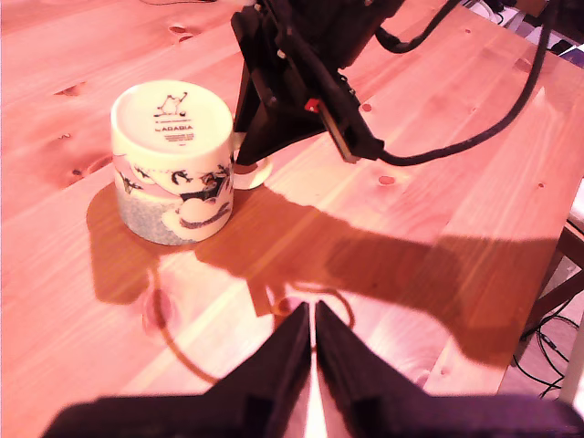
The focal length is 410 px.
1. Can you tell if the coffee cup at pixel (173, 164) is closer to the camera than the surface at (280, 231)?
yes
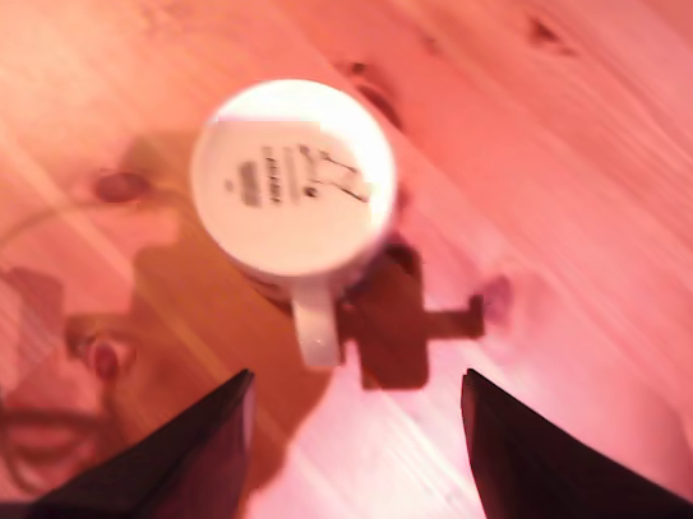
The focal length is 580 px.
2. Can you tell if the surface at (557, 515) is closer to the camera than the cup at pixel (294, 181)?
yes
